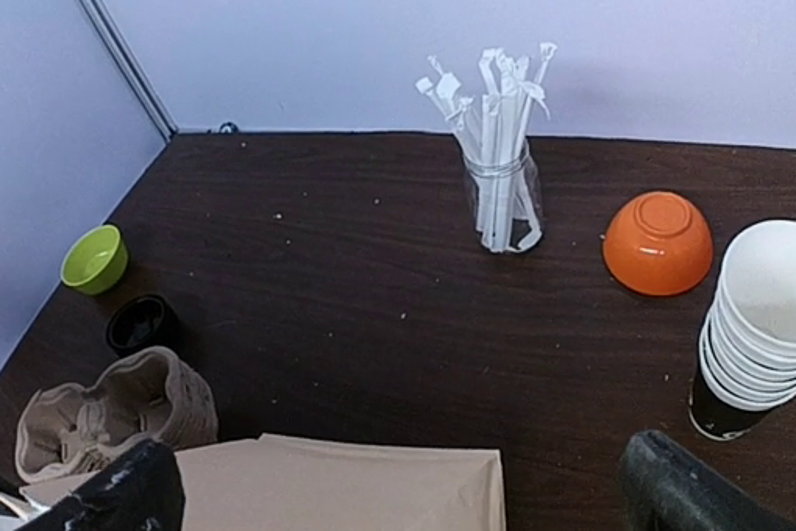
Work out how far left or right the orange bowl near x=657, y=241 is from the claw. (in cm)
For the fingers to line up with the orange bowl near x=657, y=241, the hand should shift 24.5 cm right.
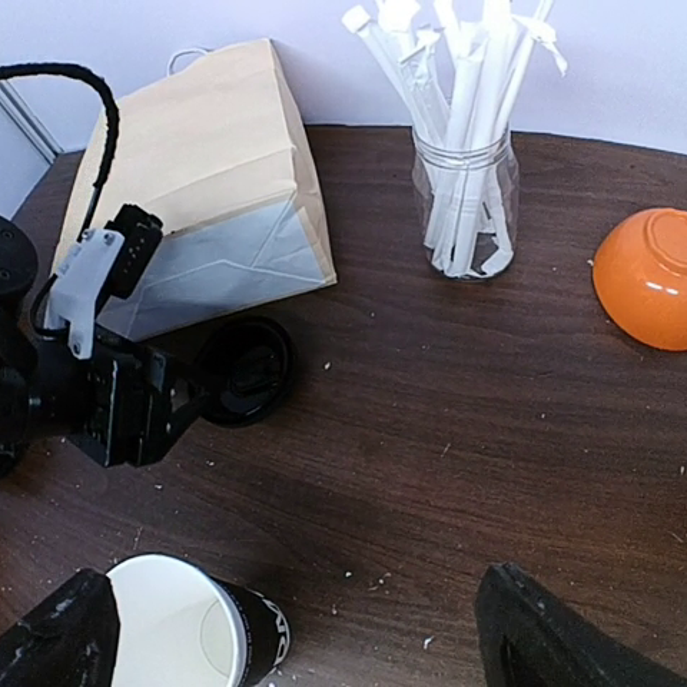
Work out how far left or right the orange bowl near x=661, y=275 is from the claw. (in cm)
For the fingers to line up with the orange bowl near x=661, y=275, the hand should shift 24.7 cm right.
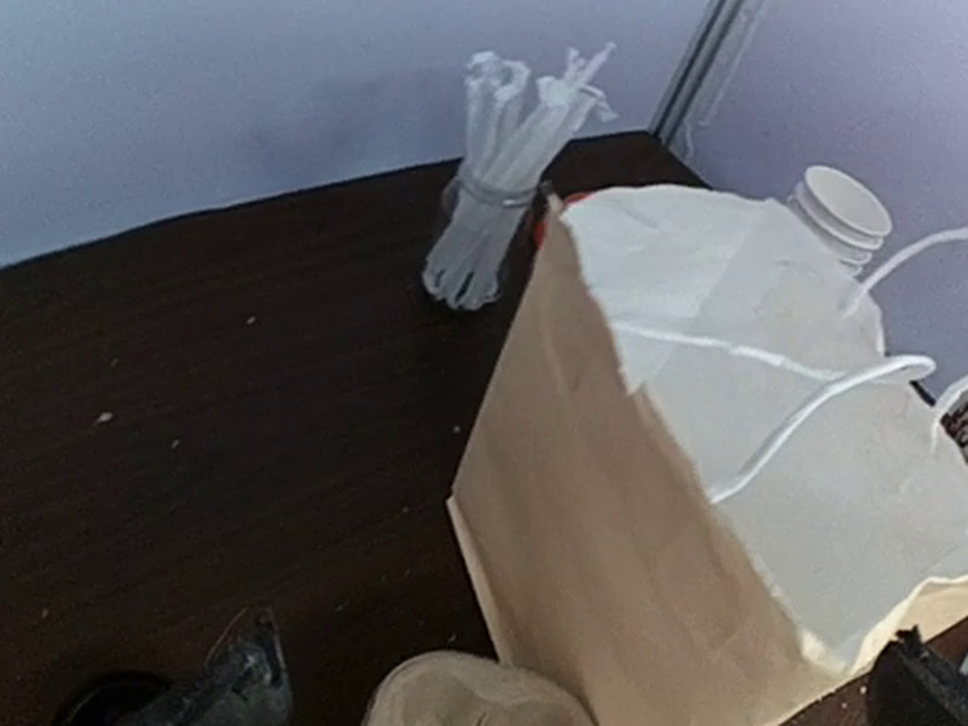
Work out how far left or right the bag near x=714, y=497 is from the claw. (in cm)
For the fingers to line up with the bag near x=714, y=497, the hand should shift 3.9 cm right.
